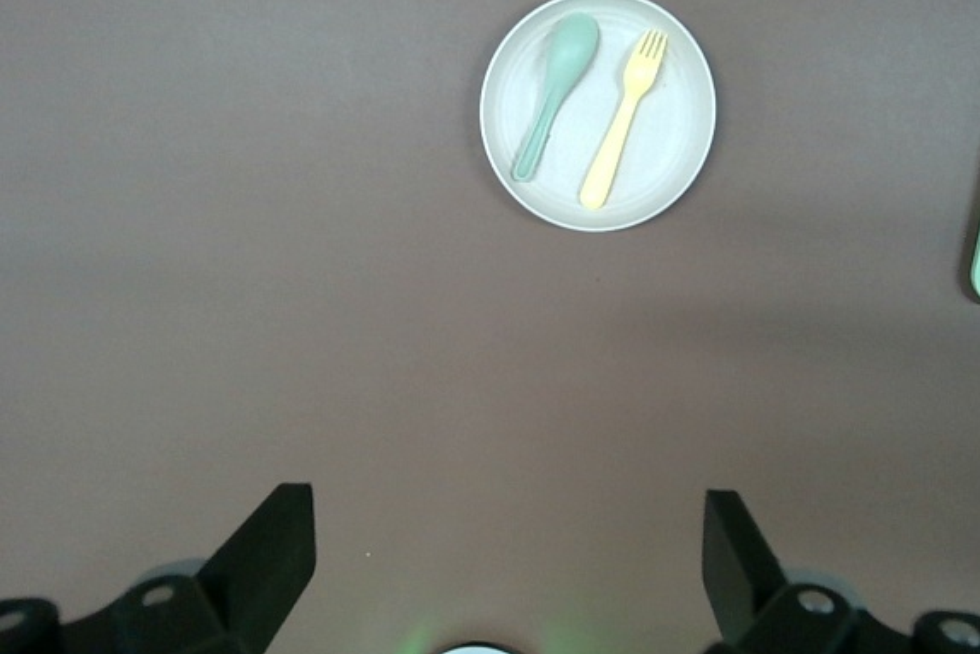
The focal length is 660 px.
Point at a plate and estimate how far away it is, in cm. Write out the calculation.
Location: (670, 140)
Edges: (480, 110), (714, 110)
Span in the image = 714 − 480 = 234 px
True span ≈ 20.0 cm
Distance from the camera = focal length × true span ÷ span in the image = 660 × 20.0 ÷ 234 = 56.4 cm
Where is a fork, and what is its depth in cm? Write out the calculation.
Location: (646, 57)
Edges: (586, 207), (656, 31)
Span in the image = √((656 − 586)² + (207 − 31)²) = 189 px
True span ≈ 16.0 cm
Distance from the camera = focal length × true span ÷ span in the image = 660 × 16.0 ÷ 189 = 55.9 cm
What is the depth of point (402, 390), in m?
0.648
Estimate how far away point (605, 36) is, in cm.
56.7
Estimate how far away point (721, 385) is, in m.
0.637
